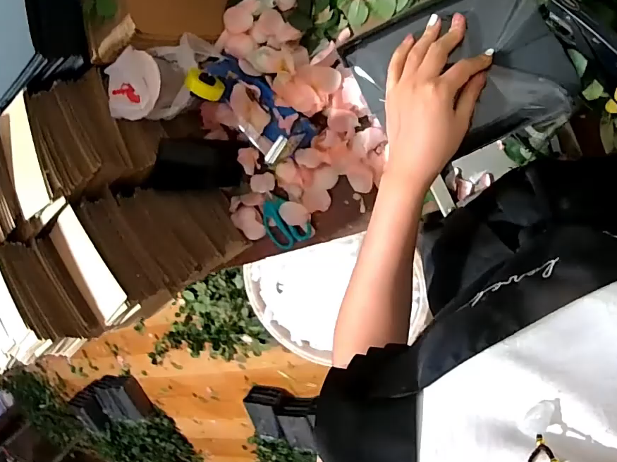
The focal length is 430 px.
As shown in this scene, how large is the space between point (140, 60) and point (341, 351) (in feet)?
1.433

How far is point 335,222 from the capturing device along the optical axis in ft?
2.248

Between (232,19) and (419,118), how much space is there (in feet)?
1.273

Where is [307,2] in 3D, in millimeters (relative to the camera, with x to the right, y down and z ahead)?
(-16, -335, 584)

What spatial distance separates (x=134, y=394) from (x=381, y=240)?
2.289m

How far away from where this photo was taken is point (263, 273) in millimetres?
1357

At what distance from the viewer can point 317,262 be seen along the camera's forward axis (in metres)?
1.251

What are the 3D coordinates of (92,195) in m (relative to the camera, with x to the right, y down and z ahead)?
(-0.293, -0.035, 0.529)

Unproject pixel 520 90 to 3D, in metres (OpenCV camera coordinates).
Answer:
(0.210, -0.140, 0.379)

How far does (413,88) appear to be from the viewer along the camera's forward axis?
38.5 centimetres

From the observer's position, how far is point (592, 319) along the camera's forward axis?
0.196 meters

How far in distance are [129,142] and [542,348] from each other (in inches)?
22.01

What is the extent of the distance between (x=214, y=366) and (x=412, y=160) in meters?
1.964

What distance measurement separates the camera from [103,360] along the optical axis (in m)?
2.373

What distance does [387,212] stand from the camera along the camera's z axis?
1.361 ft

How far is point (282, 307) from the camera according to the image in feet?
4.388

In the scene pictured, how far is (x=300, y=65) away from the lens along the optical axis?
601 mm
